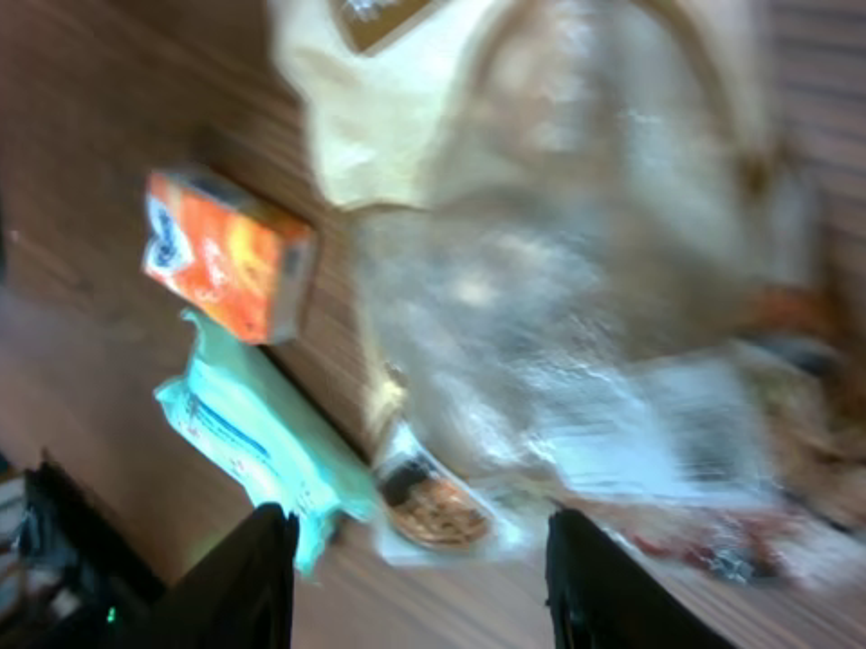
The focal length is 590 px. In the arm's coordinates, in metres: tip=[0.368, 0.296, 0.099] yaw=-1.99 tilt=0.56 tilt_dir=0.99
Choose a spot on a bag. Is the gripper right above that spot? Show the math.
Bag: pixel (587, 271)
Where the gripper would land: (565, 393)
Gap right in the picture: about 0.001 m
Gap up in the picture: about 0.029 m
Picture right, in the arm's axes = (cos(yaw), sin(yaw)) = (cos(-1.99), sin(-1.99)) = (-0.407, -0.913)
Picture up, in the arm's axes = (-sin(yaw), cos(yaw)) = (0.913, -0.407)
Move = gap right * picture right + gap up * picture up = 0.001 * (-0.407, -0.913) + 0.029 * (0.913, -0.407) = (0.026, -0.013) m
Target = tip + move = (0.368, 0.296) + (0.026, -0.013) = (0.394, 0.283) m
Distance to move = sqrt(0.026^2 + (-0.013)^2) = 0.029 m
Lined up (within 0.02 m)? 0.029 >= 0.02, so no
